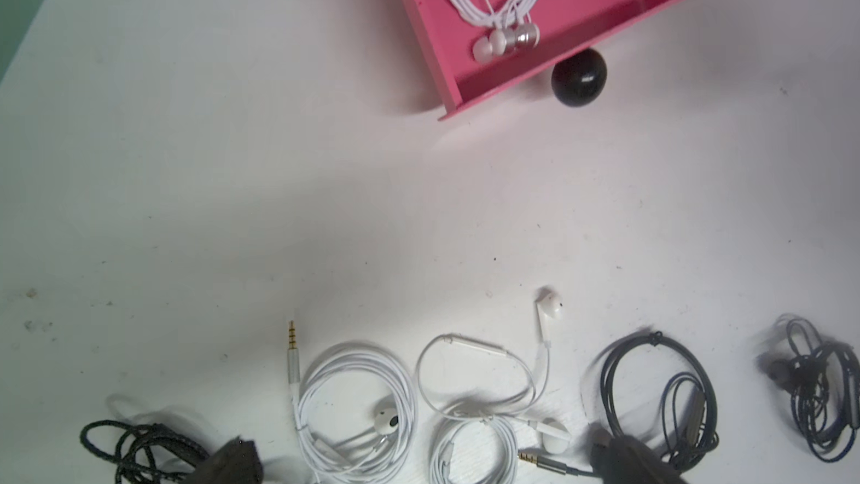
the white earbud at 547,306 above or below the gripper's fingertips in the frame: Above
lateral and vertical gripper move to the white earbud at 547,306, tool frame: Right 2.8 inches, then down 1.8 inches
